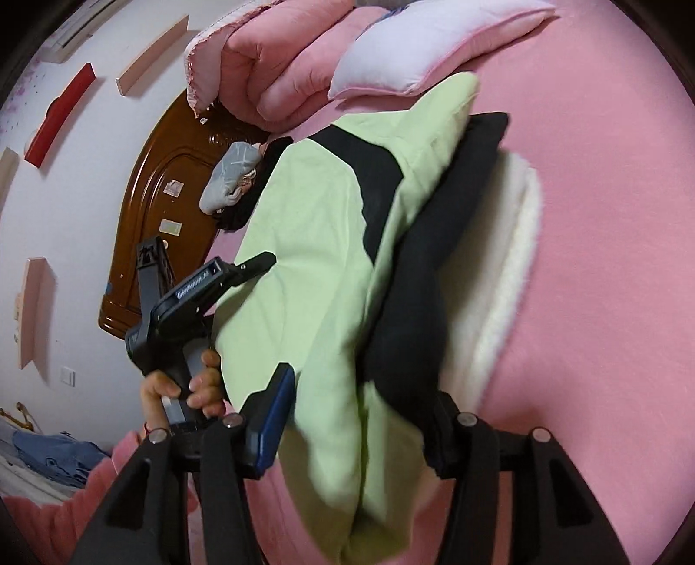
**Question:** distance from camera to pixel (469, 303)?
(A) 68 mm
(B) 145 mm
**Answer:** (B)

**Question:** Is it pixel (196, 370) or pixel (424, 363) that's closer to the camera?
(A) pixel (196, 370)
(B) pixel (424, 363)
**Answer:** (B)

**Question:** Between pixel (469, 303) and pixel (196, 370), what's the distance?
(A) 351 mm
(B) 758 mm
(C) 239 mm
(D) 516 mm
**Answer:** (C)

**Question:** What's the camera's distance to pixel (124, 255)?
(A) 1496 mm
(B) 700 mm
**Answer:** (B)

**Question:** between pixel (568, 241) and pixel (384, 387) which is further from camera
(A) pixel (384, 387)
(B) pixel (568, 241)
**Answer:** (B)

